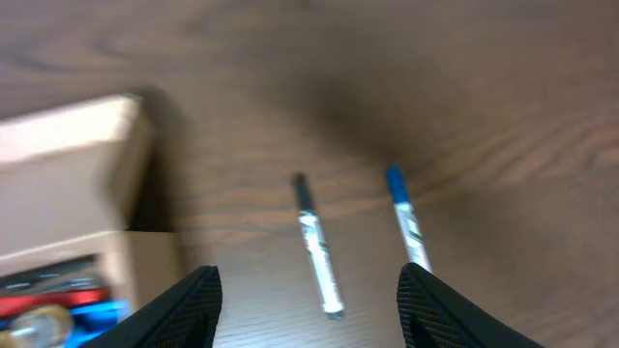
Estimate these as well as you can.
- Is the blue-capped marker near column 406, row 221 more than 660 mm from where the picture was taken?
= No
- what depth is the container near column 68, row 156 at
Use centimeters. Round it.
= 31
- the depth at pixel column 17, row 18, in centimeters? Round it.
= 36
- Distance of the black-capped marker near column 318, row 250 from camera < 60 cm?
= Yes
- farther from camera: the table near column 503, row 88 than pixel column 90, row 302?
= Yes
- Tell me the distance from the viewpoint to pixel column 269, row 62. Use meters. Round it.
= 0.36
